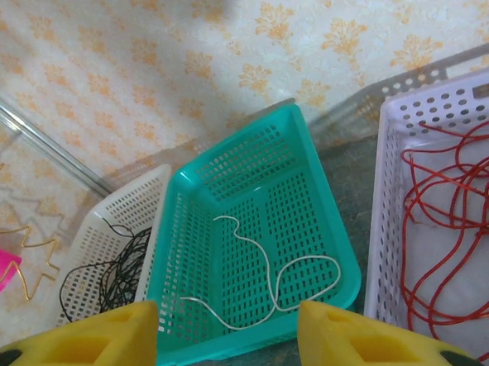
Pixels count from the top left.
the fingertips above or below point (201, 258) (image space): below
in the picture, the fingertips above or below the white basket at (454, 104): below
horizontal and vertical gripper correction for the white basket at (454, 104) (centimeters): right 27.1, up 0.2
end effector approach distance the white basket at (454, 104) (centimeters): 32.4
